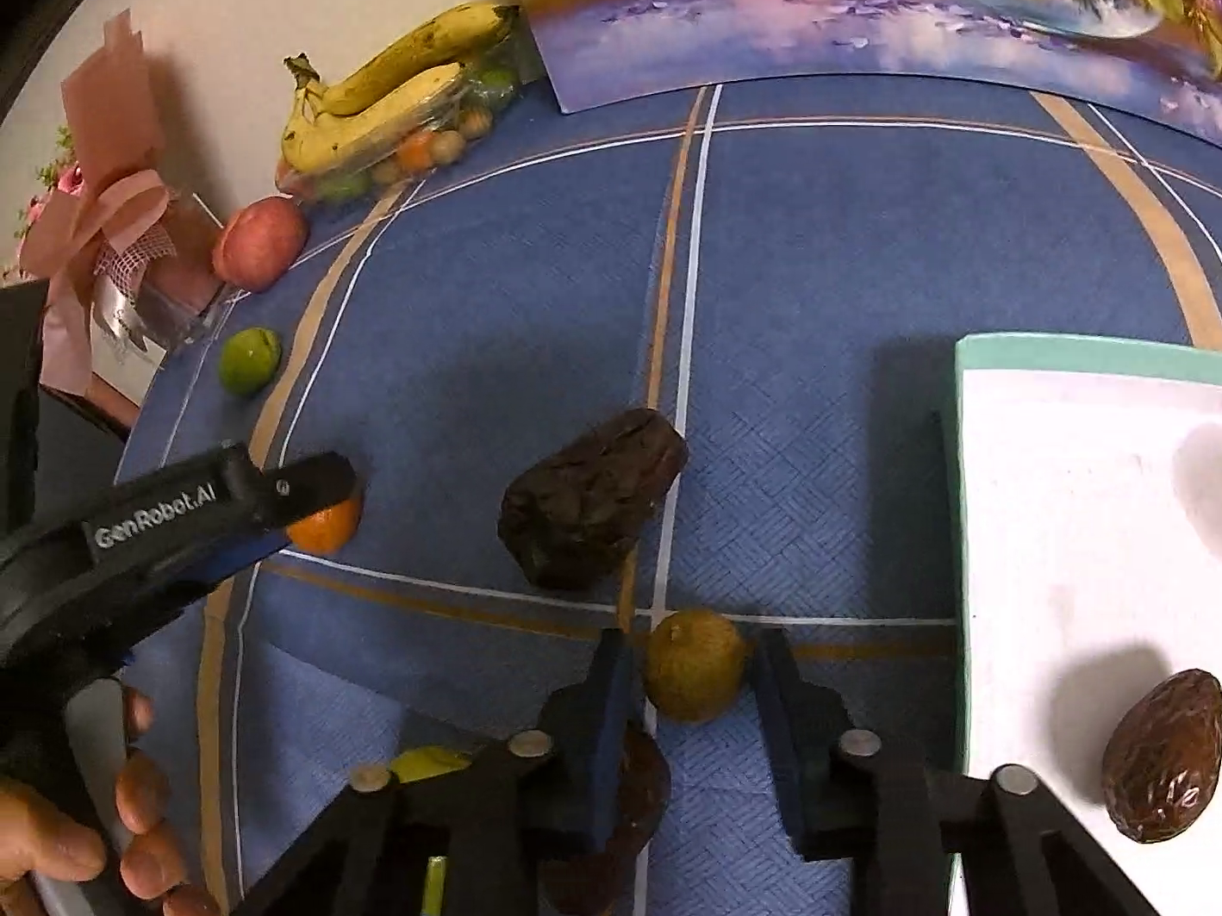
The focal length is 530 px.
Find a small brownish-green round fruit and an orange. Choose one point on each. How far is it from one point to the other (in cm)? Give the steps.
Small brownish-green round fruit: at (696, 657), depth ≈ 11.3 cm
Orange: at (323, 532), depth ≈ 16.1 cm
Offset in the image plane ≈ 13.8 cm
Depth offset = 16.1 - 11.3 = 4.8 cm
Distance = √(offset in the image plane² + depth offset²) = √(13.8² + 4.8²) = 14.6 cm
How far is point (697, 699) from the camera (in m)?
0.11
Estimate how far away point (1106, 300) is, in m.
0.13
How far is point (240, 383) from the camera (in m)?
0.22
